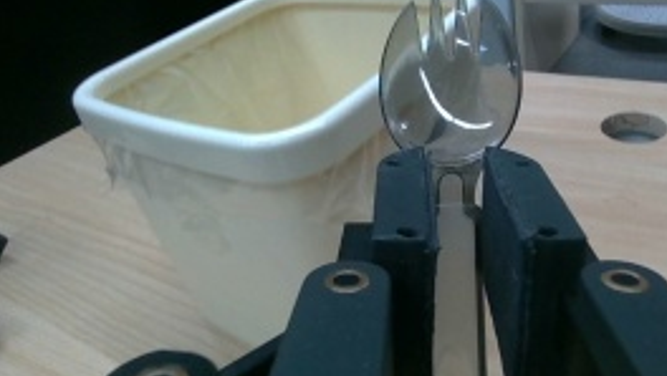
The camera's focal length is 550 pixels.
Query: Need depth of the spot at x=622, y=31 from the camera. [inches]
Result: 71.6 inches.
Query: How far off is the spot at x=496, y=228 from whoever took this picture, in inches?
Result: 3.5 inches.
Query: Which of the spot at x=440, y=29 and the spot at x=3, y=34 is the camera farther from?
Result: The spot at x=3, y=34.
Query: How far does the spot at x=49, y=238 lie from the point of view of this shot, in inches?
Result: 18.2 inches.
